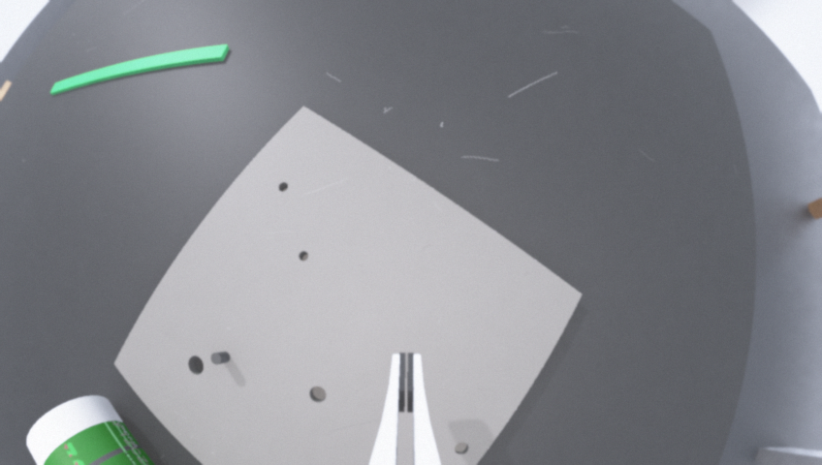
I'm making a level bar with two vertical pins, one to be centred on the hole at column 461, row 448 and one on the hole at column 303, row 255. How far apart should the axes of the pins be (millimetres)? 106
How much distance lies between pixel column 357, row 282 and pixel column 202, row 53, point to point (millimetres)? 188
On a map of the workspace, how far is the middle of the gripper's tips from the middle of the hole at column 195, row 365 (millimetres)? 94
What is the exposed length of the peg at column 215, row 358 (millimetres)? 9
